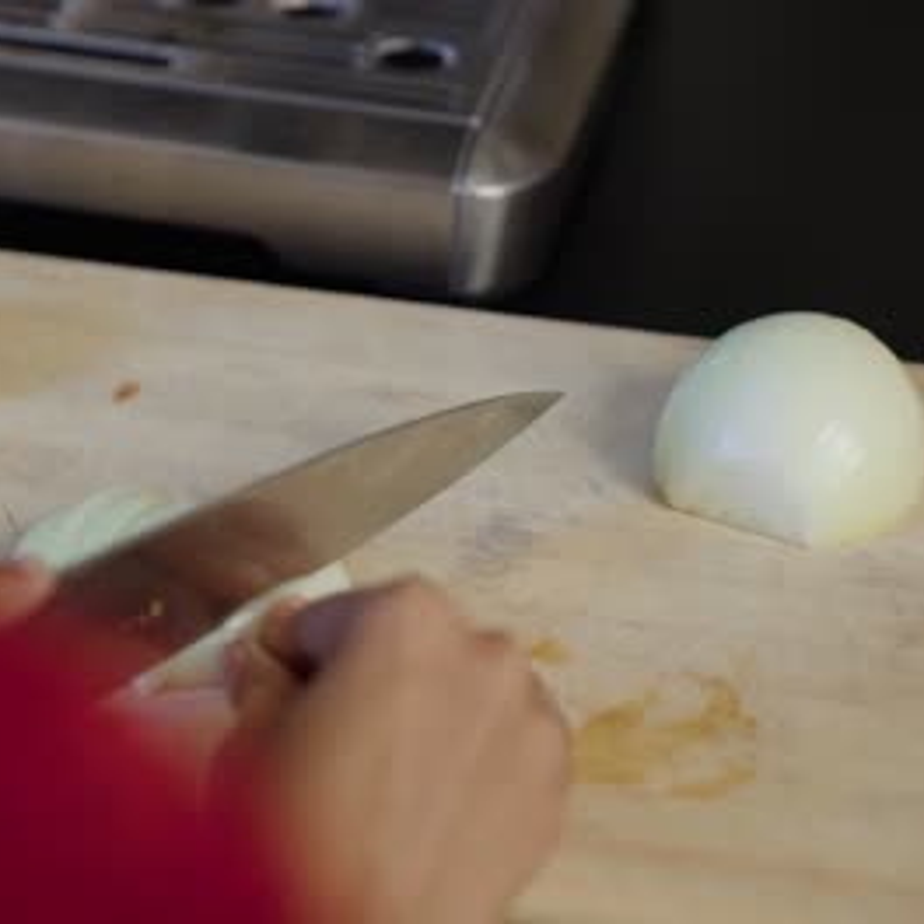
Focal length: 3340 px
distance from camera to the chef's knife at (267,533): 38.6 inches
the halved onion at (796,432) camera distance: 41.7 inches
